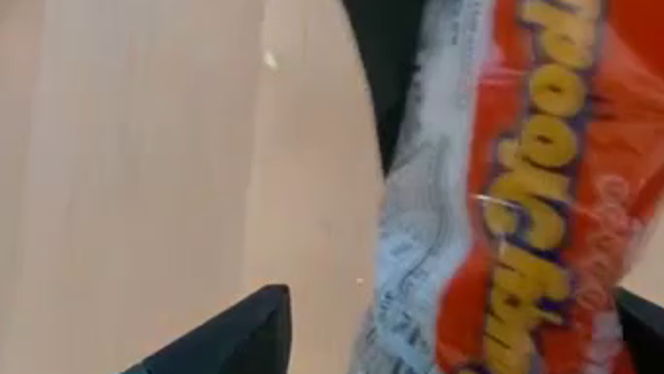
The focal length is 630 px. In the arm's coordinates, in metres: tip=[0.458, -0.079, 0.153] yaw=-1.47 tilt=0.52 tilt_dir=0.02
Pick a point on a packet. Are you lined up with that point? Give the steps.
Packet: pixel (532, 193)
Spot straight below the gripper: (437, 309)
Gap right in the image ≈ 0.008 m
Gap up in the image ≈ 0.015 m
Image right, in the arm's axes = (cos(yaw), sin(yaw)) = (cos(-1.47), sin(-1.47)) = (0.101, -0.995)
Image up, in the arm's axes = (-sin(yaw), cos(yaw)) = (0.995, 0.101)
Move = gap right × image right + gap up × image up = 0.008 × (0.101, -0.995) + 0.015 × (0.995, 0.101) = (0.016, -0.006) m
Goal = tip + move = (0.458, -0.079) + (0.016, -0.006) = (0.474, -0.085) m
Length of the move = √(0.016² + (-0.006)²) = 0.017 m
Lined up (within 0.02 m)? 0.017 < 0.02, so yes
